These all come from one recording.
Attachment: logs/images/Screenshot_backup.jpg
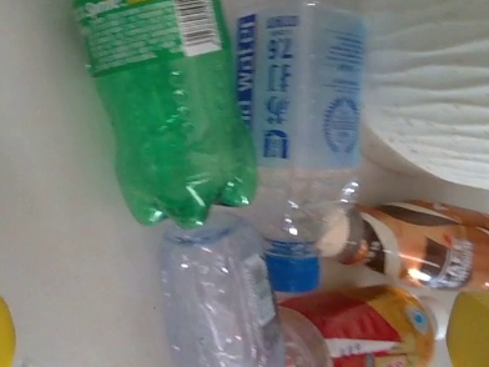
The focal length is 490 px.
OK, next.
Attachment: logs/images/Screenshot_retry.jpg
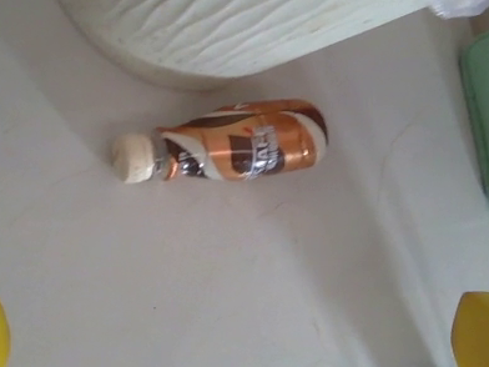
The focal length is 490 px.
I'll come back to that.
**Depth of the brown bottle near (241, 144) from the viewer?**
345 millimeters

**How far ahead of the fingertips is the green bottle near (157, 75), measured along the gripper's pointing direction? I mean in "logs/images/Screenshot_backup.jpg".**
106 millimeters

